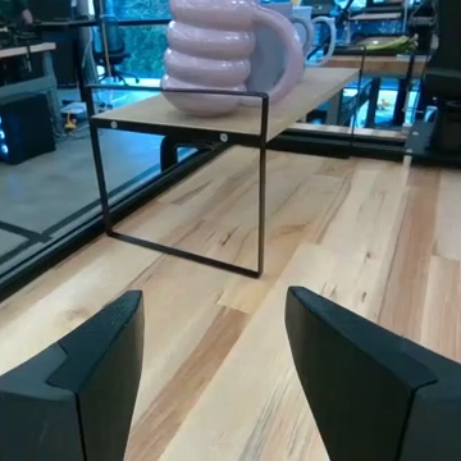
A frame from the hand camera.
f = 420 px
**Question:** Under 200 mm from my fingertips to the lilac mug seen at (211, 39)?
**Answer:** no

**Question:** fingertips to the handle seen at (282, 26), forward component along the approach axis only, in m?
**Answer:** 0.310 m ahead.

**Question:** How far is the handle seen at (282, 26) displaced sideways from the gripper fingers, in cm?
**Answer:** Estimate: 8.4 cm to the right.

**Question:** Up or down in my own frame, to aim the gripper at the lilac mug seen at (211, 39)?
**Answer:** It's up.

